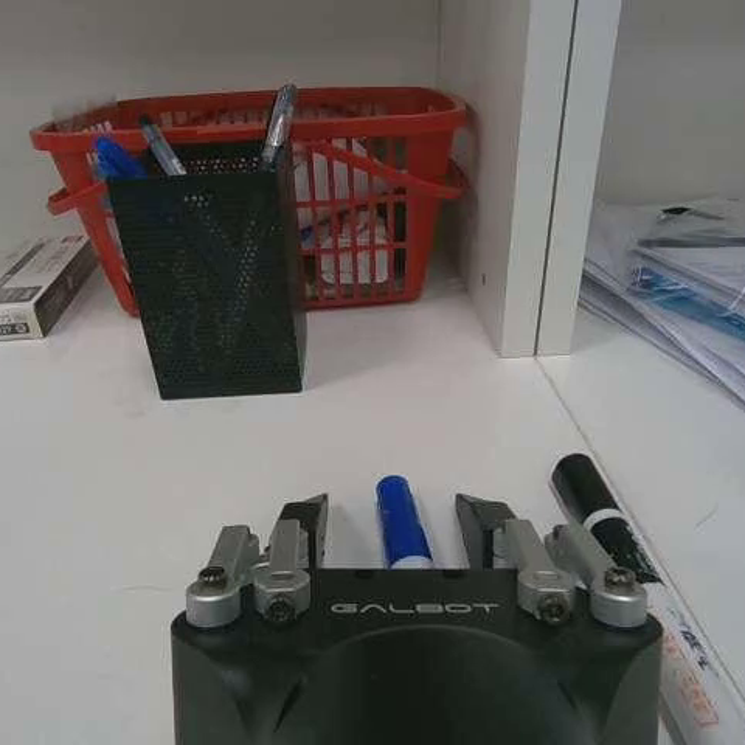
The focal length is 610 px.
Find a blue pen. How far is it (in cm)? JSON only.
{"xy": [404, 523], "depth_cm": 20.1}
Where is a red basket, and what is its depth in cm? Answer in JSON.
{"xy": [340, 173], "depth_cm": 33.2}
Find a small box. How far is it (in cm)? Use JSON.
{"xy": [17, 291], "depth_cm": 37.7}
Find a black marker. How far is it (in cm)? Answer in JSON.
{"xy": [599, 516], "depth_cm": 20.3}
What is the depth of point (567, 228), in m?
0.290
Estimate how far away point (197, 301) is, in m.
0.274
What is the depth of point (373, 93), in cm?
46.0
